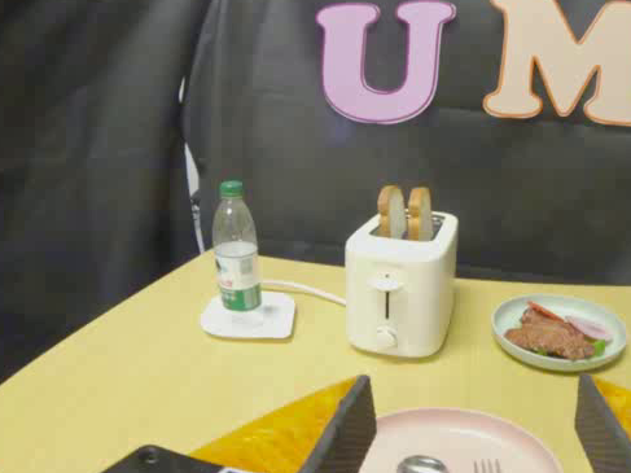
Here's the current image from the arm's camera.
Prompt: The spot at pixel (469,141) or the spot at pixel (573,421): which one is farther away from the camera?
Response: spot at pixel (469,141)

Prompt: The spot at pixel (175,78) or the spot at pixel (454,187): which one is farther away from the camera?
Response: spot at pixel (175,78)

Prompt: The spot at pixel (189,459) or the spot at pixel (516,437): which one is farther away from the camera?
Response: spot at pixel (516,437)

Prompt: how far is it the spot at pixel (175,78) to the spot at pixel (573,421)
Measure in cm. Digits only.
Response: 105.8

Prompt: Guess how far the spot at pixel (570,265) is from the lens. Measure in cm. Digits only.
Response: 73.0

